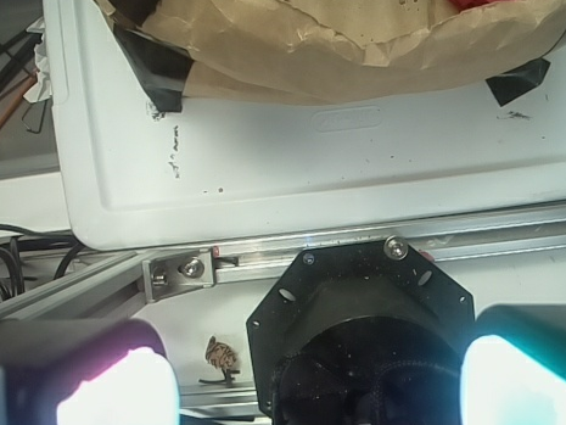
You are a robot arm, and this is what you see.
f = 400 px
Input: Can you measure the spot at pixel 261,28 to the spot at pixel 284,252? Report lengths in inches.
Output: 6.7 inches
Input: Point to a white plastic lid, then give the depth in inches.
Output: 358,174, 11.0 inches
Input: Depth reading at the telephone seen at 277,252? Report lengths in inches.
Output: Can't see any telephone
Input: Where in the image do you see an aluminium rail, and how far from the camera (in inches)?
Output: 443,240, 11.0 inches
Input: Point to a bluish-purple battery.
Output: Bluish-purple battery not visible
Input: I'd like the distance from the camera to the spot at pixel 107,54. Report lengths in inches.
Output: 11.6 inches
